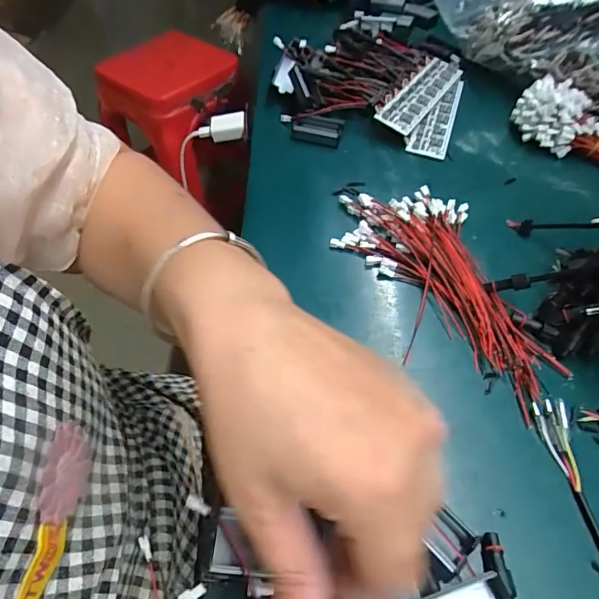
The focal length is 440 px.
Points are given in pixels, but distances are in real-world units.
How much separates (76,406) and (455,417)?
8.90 inches

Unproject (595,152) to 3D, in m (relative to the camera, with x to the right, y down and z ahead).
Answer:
(0.298, -0.148, 0.441)

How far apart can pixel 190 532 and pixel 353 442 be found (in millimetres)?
194

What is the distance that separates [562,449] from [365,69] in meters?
0.433

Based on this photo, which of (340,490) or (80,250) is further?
(80,250)

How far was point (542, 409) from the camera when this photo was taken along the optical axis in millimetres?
286

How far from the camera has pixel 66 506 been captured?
185 mm

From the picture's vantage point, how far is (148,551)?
0.822ft

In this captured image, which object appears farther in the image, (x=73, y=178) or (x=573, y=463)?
(x=573, y=463)

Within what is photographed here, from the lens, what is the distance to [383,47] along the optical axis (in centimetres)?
54.3

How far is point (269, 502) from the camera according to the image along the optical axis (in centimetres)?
15.2

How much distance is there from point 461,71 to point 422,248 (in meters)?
0.312

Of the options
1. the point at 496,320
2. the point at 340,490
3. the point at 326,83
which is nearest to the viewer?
the point at 340,490

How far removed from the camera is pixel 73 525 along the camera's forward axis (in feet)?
0.647

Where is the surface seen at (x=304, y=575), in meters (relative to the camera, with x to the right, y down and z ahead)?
(0.002, 0.099, 0.158)

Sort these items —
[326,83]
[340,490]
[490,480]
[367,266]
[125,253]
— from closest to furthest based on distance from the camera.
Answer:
1. [340,490]
2. [125,253]
3. [490,480]
4. [367,266]
5. [326,83]

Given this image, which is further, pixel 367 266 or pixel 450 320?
pixel 367 266

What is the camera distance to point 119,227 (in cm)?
24.9

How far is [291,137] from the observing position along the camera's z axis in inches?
19.00

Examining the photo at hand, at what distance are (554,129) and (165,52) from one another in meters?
1.133

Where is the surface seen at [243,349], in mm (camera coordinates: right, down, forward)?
(-20, 18, 157)

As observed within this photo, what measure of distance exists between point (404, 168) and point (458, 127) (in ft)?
0.595

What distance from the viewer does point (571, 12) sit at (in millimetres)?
464
